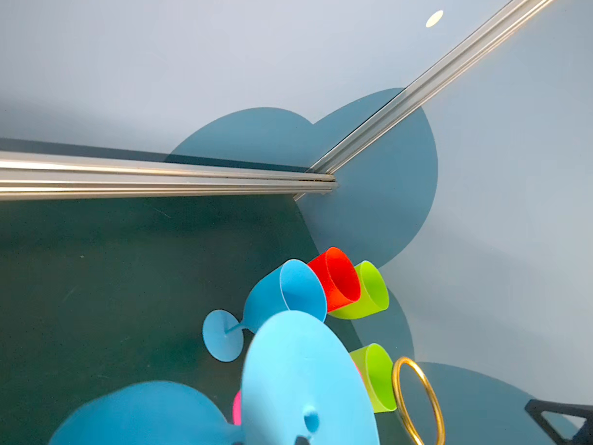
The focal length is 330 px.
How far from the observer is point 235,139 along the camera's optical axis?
0.531m

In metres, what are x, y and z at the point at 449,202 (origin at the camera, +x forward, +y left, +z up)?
(0.695, -0.302, 0.030)

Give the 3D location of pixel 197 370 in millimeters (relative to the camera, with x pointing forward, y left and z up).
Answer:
(403, 131, -182)

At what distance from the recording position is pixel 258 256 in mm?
601

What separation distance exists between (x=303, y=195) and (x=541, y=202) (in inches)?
18.85

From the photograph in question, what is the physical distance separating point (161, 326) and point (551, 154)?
677 mm

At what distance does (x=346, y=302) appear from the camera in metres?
0.474

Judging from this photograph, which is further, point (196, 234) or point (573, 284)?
point (573, 284)

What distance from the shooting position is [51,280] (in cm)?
32.2

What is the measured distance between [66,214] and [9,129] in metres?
0.098

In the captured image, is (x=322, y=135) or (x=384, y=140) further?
(x=384, y=140)

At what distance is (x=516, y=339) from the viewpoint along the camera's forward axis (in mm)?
649

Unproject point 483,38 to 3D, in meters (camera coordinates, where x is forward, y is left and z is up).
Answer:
(0.636, -0.315, 0.286)

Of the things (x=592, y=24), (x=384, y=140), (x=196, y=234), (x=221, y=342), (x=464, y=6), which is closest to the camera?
(x=221, y=342)

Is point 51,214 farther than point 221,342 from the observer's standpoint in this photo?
No

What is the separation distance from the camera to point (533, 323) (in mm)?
635

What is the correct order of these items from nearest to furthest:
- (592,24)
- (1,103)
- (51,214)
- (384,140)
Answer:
(1,103) < (51,214) < (592,24) < (384,140)

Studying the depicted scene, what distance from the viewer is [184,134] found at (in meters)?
0.451

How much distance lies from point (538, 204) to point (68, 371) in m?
0.745

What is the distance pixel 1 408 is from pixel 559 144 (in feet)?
2.690

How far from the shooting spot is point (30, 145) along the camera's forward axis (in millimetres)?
327

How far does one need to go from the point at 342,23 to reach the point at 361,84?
17.2cm

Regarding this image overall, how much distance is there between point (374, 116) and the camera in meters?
0.733
